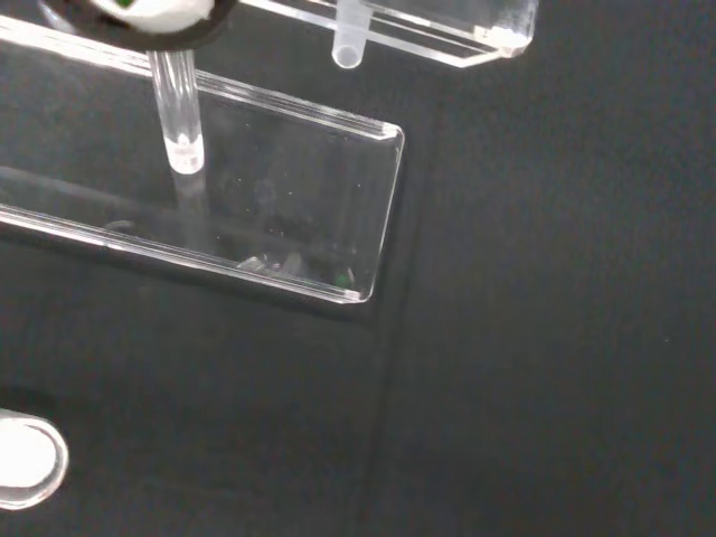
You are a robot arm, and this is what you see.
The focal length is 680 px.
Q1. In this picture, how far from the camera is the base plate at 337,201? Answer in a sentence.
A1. I'd say 33.3 cm.

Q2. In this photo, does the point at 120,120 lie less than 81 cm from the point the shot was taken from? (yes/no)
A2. yes

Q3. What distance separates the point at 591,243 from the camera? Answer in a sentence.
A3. That's 35.3 cm.

